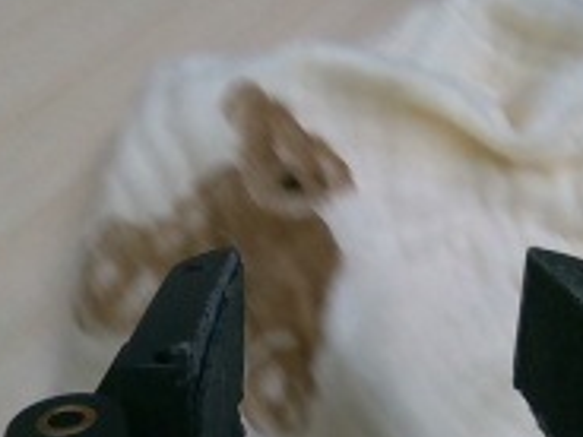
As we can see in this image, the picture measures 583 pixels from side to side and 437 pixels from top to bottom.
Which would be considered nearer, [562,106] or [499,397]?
[499,397]

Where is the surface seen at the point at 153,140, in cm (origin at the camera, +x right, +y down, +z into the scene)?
(-3.3, -1.9, 17.0)

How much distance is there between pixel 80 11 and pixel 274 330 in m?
0.131

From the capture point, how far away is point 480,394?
16.3 cm

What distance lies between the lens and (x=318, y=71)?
0.188 meters

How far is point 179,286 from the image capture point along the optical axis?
9.1 cm

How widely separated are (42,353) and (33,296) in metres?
0.015

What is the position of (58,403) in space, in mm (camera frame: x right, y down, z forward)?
(-24, 19, 71)

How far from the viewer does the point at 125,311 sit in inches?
6.17

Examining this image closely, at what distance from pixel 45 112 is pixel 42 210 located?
0.110 feet

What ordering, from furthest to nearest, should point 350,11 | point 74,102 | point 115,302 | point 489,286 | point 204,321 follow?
point 350,11
point 74,102
point 489,286
point 115,302
point 204,321

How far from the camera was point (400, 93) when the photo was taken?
19.4cm

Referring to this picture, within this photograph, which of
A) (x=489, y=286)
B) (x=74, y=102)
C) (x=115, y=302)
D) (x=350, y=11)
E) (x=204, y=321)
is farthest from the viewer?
(x=350, y=11)

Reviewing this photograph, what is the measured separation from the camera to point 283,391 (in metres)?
0.151

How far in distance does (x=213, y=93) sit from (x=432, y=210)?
2.65 inches

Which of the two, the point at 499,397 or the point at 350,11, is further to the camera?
the point at 350,11

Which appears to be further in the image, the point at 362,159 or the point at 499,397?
the point at 362,159

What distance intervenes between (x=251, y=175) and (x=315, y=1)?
0.316 feet

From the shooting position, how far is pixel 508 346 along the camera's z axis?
170mm

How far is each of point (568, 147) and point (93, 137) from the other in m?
0.136

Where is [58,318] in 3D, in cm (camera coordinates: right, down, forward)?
(-5.6, 2.4, 16.7)

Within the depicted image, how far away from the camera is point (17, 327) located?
165 mm

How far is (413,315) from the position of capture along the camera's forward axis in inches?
6.83
